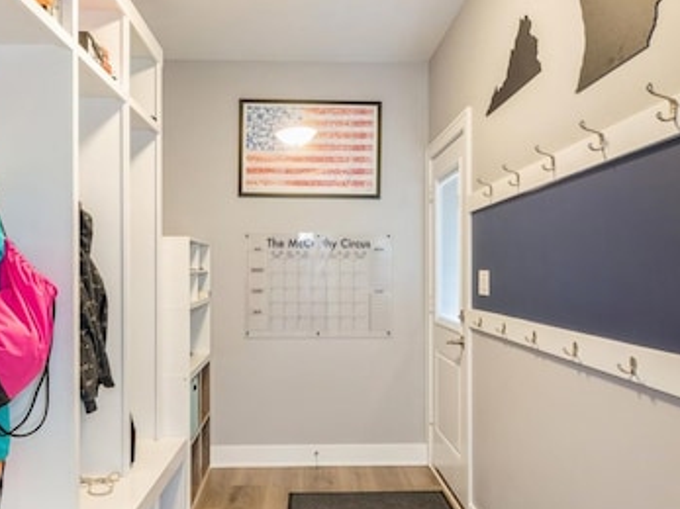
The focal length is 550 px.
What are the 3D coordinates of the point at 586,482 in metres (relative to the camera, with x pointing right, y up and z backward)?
(0.72, -0.68, -1.63)

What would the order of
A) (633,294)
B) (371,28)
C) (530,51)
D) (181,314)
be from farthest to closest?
(371,28), (181,314), (530,51), (633,294)

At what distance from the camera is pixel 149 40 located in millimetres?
2427

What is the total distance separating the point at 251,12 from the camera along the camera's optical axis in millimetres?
3004

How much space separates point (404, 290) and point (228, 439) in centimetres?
153

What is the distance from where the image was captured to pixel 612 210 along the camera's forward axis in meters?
1.53

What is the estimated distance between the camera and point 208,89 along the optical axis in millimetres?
3659

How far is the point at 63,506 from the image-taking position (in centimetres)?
155

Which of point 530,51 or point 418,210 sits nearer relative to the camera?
point 530,51

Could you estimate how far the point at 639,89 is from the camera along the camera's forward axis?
56.9 inches

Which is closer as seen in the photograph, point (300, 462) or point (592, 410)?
point (592, 410)

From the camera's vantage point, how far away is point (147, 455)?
232 cm

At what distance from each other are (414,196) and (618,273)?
7.59 ft

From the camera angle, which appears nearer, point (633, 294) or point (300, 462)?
point (633, 294)

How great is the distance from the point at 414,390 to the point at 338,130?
181 cm

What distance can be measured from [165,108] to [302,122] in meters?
0.91

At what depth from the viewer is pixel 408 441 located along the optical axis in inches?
144

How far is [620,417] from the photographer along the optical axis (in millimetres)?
1480

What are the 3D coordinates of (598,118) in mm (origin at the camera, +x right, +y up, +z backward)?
(737, 386, -1633)

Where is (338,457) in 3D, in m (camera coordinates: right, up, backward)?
(-0.02, -1.35, -3.63)

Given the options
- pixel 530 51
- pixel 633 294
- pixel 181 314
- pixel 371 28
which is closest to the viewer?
pixel 633 294

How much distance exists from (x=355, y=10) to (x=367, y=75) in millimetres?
762

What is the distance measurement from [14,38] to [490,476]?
2.39 metres
